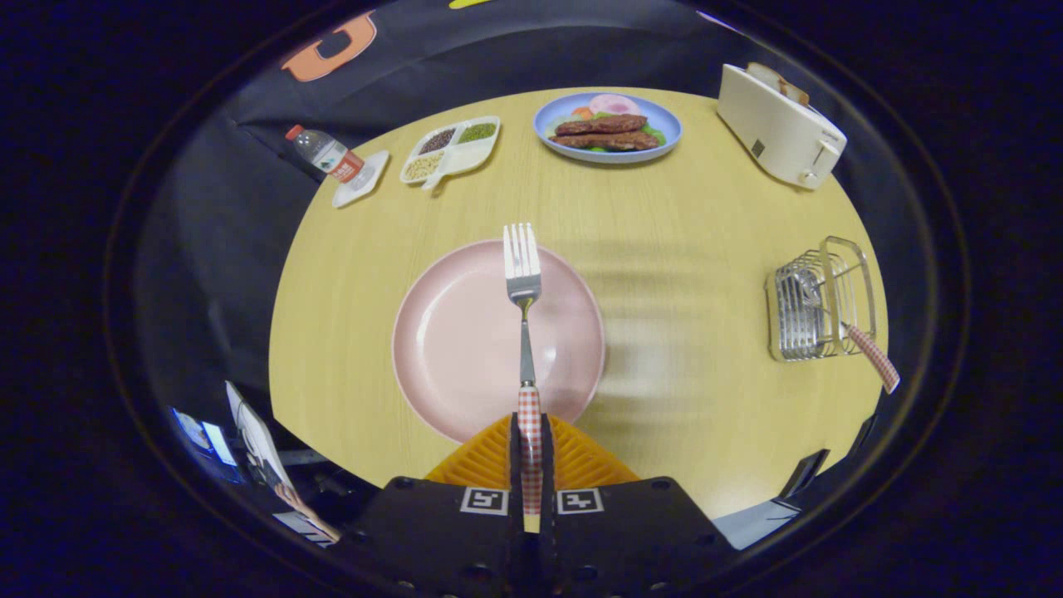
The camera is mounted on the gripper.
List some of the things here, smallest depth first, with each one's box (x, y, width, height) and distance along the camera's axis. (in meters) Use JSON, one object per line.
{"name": "grilled meat", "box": [550, 130, 109, 20], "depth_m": 0.236}
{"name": "grilled meat", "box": [556, 115, 91, 21], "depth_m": 0.243}
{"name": "pink plate", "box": [392, 240, 213, 203], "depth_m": 0.248}
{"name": "blue plate", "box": [533, 91, 150, 73], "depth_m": 0.266}
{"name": "white divided tray", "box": [400, 115, 100, 74], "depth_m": 0.311}

